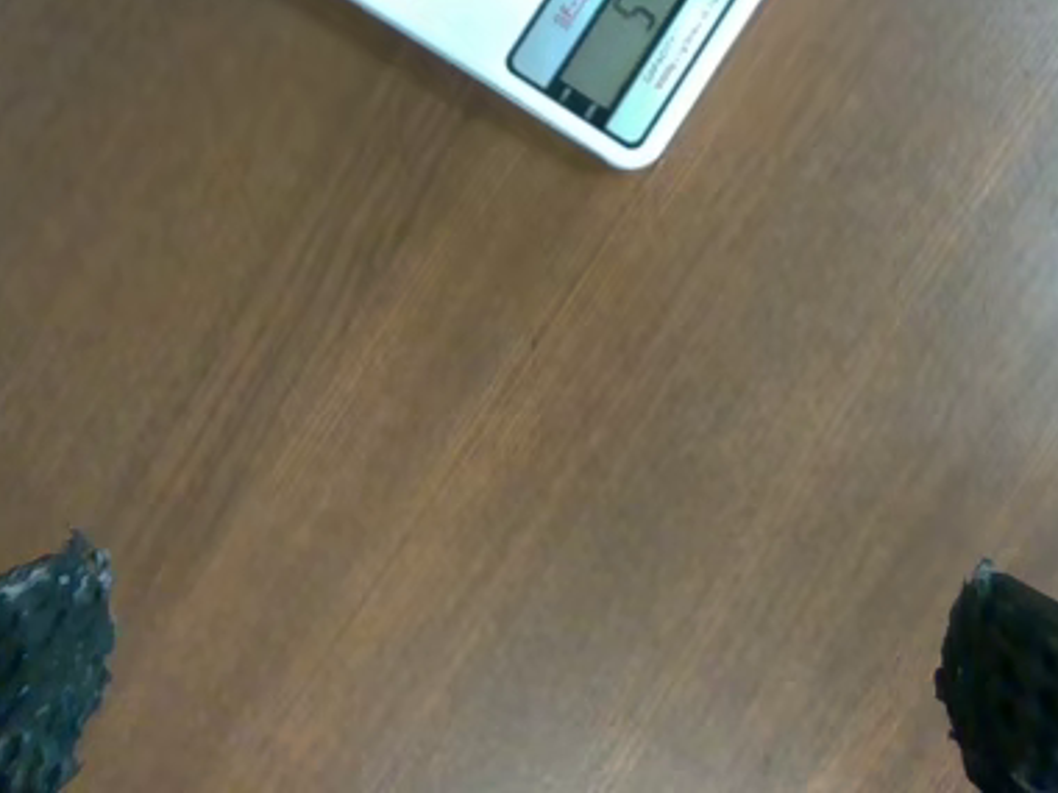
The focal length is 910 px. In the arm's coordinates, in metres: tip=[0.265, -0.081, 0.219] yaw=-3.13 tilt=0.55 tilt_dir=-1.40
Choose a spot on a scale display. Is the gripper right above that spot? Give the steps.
Scale display: pixel (619, 29)
Spot straight below the gripper: (598, 441)
Offset right in the picture: about 0.008 m
Offset up in the picture: about 0.143 m
Picture right, in the arm's axes = (cos(yaw), sin(yaw)) = (cos(-3.13), sin(-3.13)) = (-1.000, -0.012)
Picture up, in the arm's axes = (-sin(yaw), cos(yaw)) = (0.012, -1.000)
Move = offset right * picture right + offset up * picture up = 0.008 * (-1.000, -0.012) + 0.143 * (0.012, -1.000) = (-0.006, -0.143) m
New position = tip + move = (0.265, -0.081) + (-0.006, -0.143) = (0.259, -0.224) m
Distance to move = sqrt((-0.006)^2 + (-0.143)^2) = 0.143 m
Lined up (within 0.02 m)? 0.143 >= 0.02, so no
